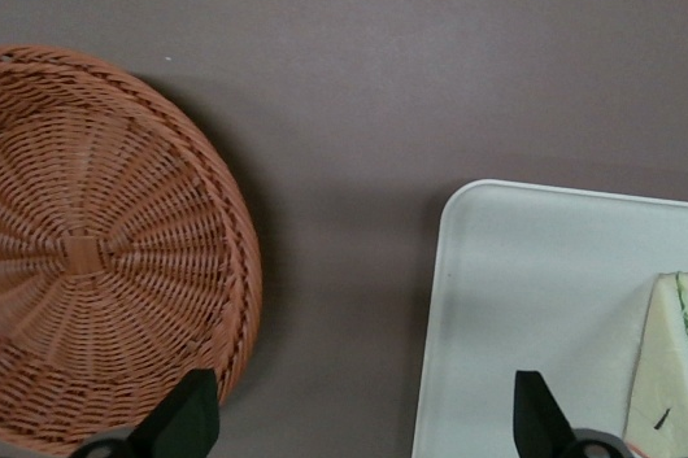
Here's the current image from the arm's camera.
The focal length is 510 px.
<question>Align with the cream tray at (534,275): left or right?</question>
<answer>Right.</answer>
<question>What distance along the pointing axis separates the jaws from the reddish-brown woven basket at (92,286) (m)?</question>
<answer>0.219 meters.</answer>
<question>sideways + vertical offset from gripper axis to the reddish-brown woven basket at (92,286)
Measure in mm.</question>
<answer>Left 228 millimeters, down 38 millimeters.</answer>
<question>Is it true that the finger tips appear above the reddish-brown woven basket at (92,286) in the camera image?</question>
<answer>No.</answer>
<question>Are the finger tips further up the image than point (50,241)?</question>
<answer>No.</answer>
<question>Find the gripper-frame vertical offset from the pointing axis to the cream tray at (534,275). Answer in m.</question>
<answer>Down 0.028 meters.</answer>
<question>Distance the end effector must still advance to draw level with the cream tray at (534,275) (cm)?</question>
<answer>21.1 centimeters.</answer>
